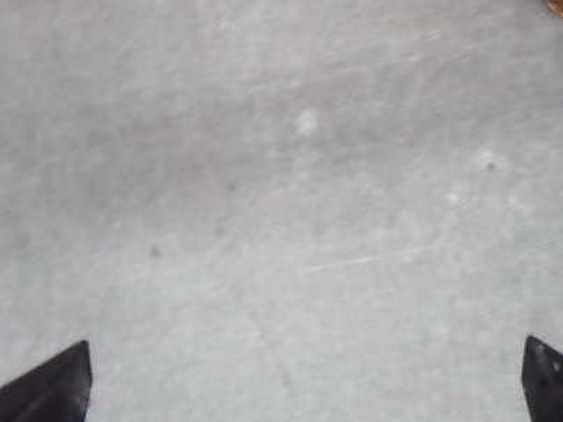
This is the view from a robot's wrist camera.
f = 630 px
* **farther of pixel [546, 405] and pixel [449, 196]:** pixel [449, 196]
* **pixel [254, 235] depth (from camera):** 271 mm
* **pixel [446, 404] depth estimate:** 264 mm
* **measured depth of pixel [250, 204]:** 272 mm
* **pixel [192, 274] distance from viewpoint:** 272 mm
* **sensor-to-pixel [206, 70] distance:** 275 mm
